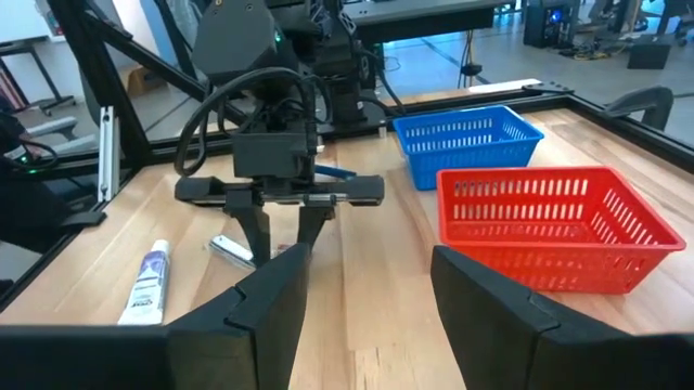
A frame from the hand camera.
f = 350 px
Compute the depth of the red basket at (542, 228) in camera coordinates.
(1) 1.425m
(2) 0.689m
(3) 0.333m
3

Compute the depth of the spot at (393, 236) in camera coordinates.
(1) 0.169m
(2) 0.245m
(3) 0.518m
(4) 0.357m
4

Compute the depth of the spot at (622, 255) in camera coordinates.
(1) 0.239m
(2) 0.511m
1

Compute the depth of the spot at (532, 33) in camera coordinates.
(1) 4.299m
(2) 2.046m
1

